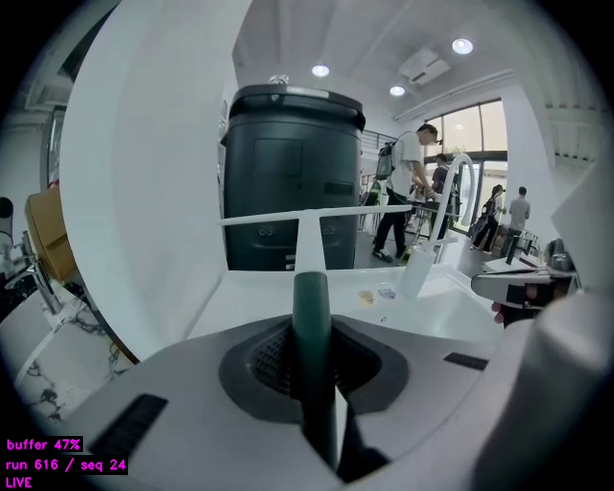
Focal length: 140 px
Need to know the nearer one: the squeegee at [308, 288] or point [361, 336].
Point [361, 336]
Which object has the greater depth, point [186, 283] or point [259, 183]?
Point [259, 183]
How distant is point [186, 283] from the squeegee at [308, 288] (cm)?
21.5 cm
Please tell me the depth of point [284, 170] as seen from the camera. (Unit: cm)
43.8 cm
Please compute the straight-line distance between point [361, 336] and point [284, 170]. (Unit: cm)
48.1 cm
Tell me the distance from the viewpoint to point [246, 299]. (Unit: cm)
26.0 cm
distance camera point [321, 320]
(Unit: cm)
8.4 cm
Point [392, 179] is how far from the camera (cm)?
123.8 cm
